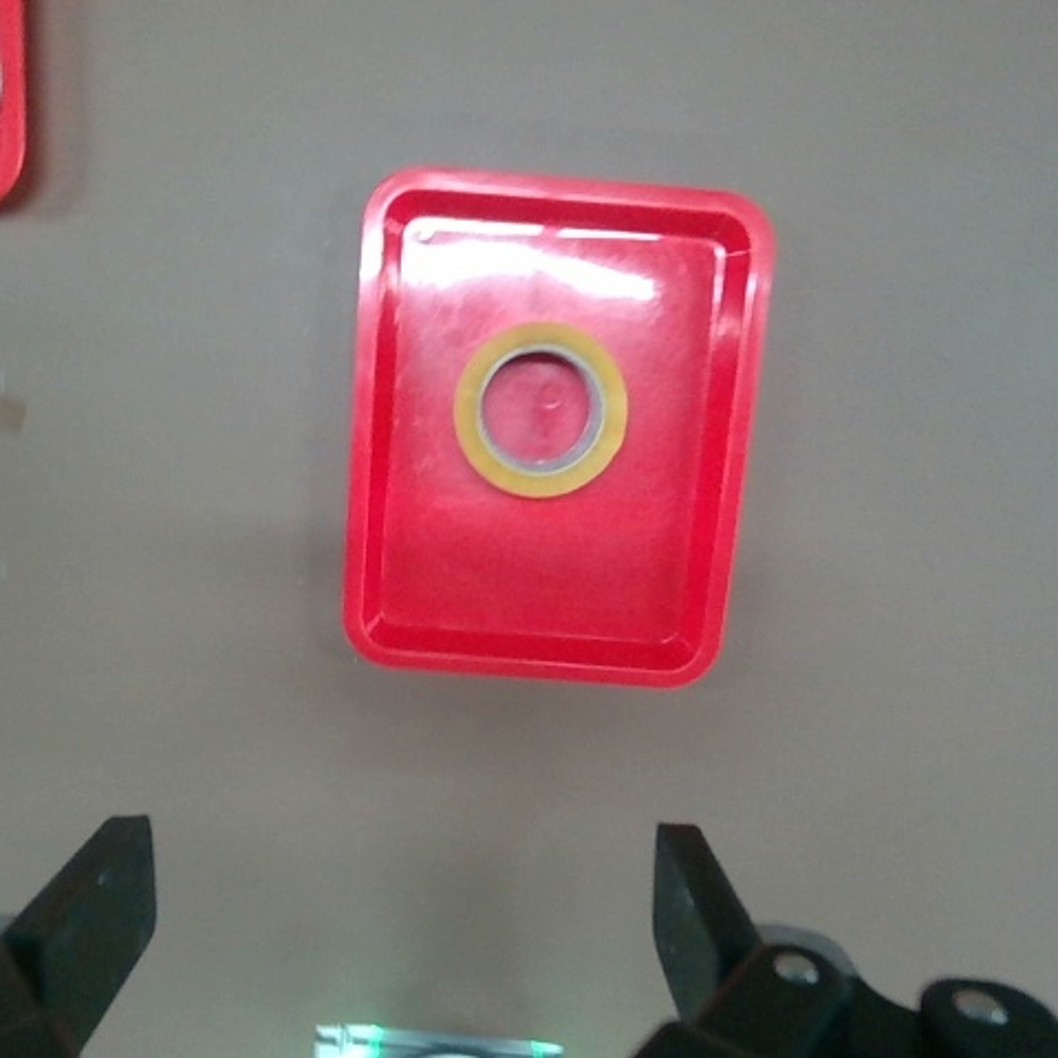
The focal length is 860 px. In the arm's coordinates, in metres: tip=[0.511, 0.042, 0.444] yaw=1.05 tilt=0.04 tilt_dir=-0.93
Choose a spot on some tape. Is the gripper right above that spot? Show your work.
Tape: at (547, 479)
Going straight down, the gripper lands at: (457, 519)
Offset right in the picture ≈ 0.063 m
Offset up in the picture ≈ 0.029 m
Picture right, in the arm's axes = (cos(yaw), sin(yaw)) = (cos(1.05), sin(1.05)) = (0.498, 0.867)
Picture up, in the arm's axes = (-sin(yaw), cos(yaw)) = (-0.867, 0.498)
Move = offset right * picture right + offset up * picture up = 0.063 * (0.498, 0.867) + 0.029 * (-0.867, 0.498) = (0.006, 0.069) m
New position = tip + move = (0.511, 0.042) + (0.006, 0.069) = (0.517, 0.111) m
Length of the move = sqrt(0.006^2 + 0.069^2) = 0.069 m
Lined up (within 0.02 m)? 0.069 >= 0.02, so no
